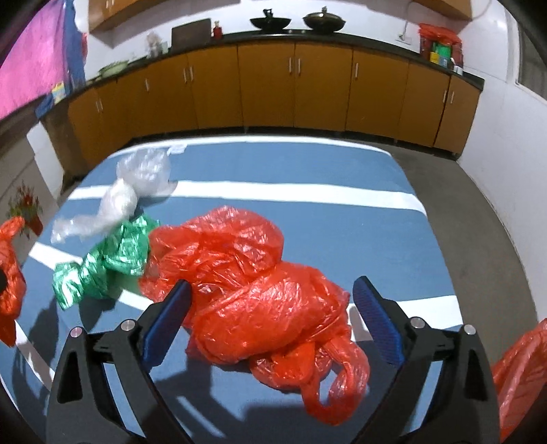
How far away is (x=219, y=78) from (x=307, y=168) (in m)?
1.389

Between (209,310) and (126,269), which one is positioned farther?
(126,269)

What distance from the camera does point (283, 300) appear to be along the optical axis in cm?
8.7

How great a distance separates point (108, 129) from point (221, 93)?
103.0 centimetres

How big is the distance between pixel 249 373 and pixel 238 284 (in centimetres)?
6.0

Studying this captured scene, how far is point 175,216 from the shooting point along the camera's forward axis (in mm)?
196

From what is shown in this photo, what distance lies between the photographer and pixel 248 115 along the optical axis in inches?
54.77

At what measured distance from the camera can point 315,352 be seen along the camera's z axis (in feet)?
0.304

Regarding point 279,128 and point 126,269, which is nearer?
point 126,269

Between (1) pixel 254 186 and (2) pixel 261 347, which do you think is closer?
(2) pixel 261 347

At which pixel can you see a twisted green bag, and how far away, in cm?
(102,263), 12.2 cm

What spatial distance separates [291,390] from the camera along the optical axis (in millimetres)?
92

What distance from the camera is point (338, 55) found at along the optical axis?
0.984m

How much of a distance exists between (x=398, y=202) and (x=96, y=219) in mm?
314

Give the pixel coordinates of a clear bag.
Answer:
(136, 184)

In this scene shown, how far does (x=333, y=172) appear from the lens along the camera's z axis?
0.792 ft

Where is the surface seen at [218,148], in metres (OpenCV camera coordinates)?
(-0.082, -0.111, 0.296)

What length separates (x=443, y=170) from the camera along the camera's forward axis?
119.1 cm

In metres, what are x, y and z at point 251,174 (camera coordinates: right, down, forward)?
(-0.025, -0.056, 0.241)
